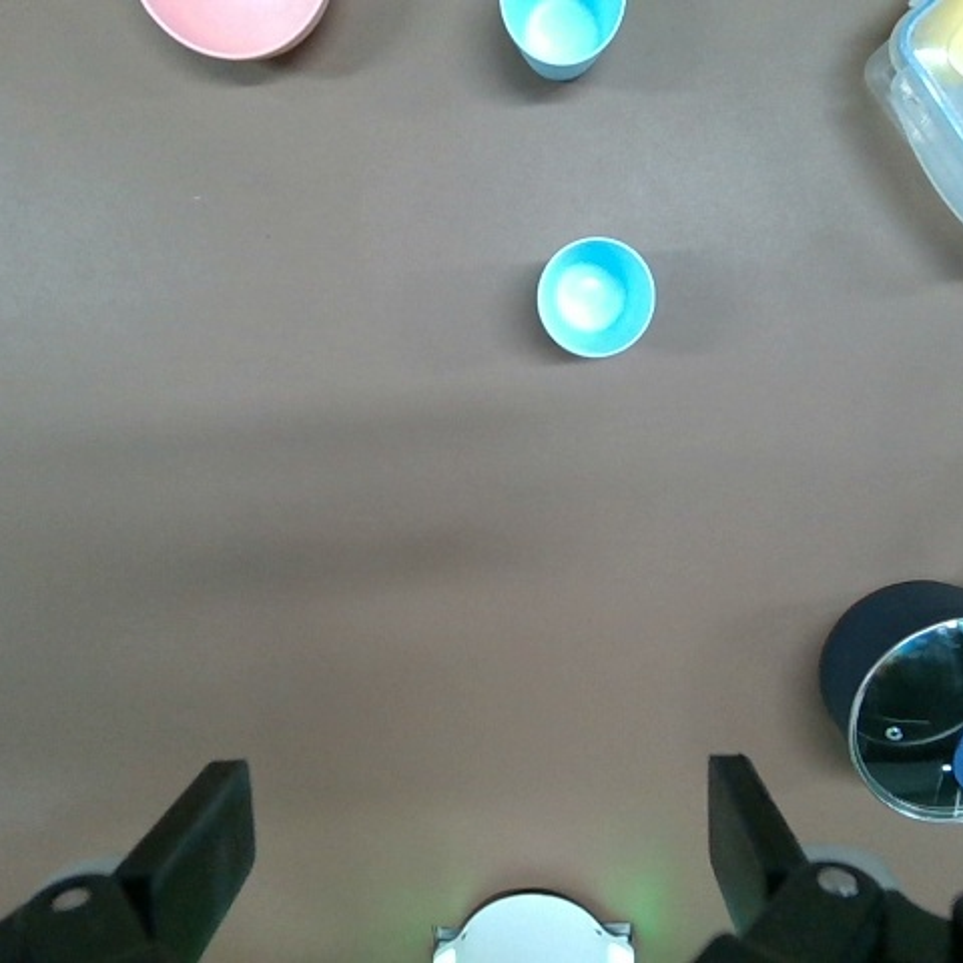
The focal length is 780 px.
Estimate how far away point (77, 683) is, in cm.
67.2
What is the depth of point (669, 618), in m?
0.648
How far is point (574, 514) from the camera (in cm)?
62.7
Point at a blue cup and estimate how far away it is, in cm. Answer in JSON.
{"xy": [594, 285], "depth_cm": 56.2}
